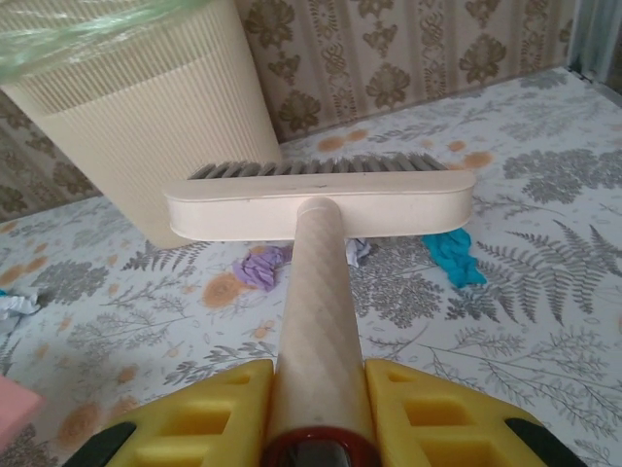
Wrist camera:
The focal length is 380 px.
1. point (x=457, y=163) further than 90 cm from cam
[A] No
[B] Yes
[A] No
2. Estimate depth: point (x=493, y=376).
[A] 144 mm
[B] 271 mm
[B] 271 mm
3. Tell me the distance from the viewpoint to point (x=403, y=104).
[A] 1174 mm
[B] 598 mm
[B] 598 mm
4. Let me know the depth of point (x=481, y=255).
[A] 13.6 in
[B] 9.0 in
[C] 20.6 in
[A] 13.6 in
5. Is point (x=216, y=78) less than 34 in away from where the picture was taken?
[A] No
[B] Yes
[B] Yes
